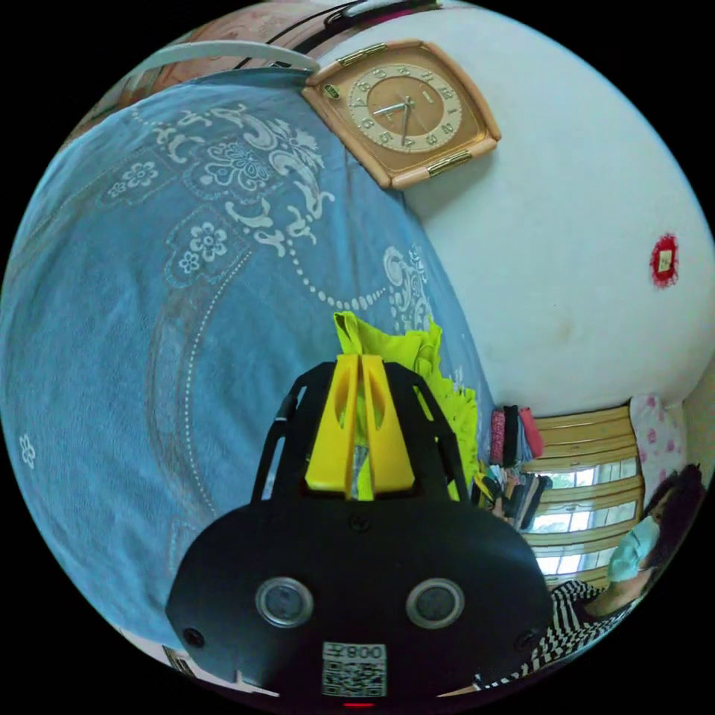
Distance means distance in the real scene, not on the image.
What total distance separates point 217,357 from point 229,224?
13.1cm

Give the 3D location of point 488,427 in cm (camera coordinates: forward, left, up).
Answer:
(108.8, -77.9, -38.6)

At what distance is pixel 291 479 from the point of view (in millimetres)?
61

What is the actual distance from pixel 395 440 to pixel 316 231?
0.273 meters

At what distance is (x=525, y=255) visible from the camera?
533 millimetres

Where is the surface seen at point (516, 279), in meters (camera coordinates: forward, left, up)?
(0.621, -0.596, 0.318)

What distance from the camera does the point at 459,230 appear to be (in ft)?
1.841

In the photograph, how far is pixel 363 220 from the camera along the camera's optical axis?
32.8 centimetres

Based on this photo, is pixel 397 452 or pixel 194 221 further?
pixel 194 221

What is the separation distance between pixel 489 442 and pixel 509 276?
975 mm

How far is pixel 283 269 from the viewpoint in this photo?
202mm

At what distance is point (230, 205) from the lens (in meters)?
0.152

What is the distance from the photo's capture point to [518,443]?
103.8 centimetres

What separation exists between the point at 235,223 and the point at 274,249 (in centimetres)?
5.0

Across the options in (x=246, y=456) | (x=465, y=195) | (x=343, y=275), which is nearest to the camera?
(x=246, y=456)

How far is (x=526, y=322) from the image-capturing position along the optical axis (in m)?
0.758

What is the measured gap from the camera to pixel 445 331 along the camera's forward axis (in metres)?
0.601

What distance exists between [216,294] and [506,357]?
124.5 cm

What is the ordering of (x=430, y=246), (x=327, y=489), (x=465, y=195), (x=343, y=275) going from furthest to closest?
1. (x=430, y=246)
2. (x=465, y=195)
3. (x=343, y=275)
4. (x=327, y=489)

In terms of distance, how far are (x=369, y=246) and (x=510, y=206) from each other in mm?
529

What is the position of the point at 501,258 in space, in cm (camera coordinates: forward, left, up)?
(58.1, -50.3, 37.3)

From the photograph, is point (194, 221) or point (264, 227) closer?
point (194, 221)

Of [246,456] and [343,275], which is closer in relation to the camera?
[246,456]
